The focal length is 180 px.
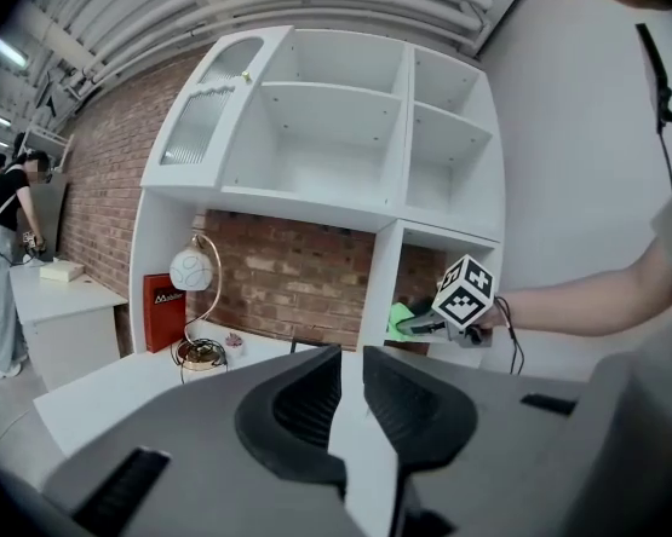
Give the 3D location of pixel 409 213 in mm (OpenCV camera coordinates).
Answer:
(156, -116, 356)

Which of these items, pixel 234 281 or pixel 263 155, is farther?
pixel 234 281

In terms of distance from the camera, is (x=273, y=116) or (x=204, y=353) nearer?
(x=273, y=116)

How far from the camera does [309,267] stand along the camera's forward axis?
0.681 m

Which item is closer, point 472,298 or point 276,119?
point 472,298

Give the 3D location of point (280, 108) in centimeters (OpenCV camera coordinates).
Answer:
(-18.2, -48.8, 43.7)

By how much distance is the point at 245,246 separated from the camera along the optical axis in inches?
26.95

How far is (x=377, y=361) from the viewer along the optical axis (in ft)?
0.305

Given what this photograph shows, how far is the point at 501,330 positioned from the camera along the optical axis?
0.589 metres

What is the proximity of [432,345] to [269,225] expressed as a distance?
0.755 meters

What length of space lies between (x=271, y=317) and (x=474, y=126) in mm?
931

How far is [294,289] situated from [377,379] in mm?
620

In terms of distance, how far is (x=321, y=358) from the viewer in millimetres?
87

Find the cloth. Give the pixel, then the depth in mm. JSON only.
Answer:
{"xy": [403, 316], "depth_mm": 355}

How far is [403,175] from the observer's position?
0.350 metres

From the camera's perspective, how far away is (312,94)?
0.374m

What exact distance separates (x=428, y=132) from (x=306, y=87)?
0.372 m

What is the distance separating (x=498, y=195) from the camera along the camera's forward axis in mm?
351
